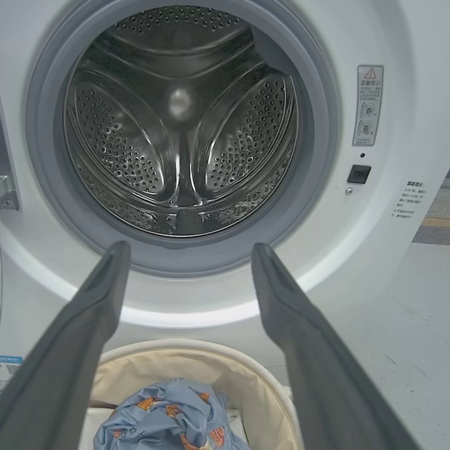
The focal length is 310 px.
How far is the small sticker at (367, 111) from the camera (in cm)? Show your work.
Real size ≈ 8.0 cm
Endpoints: (365, 146), (371, 65)
Apparent size = √((371 - 365)² + (146 - 65)²) = 81 px
Distance from the camera = focal length × real size / apparent size = 310 × 8.0 / 81 = 30.6 cm
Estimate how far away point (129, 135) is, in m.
0.615
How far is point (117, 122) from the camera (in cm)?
59.6
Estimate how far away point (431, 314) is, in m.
0.846
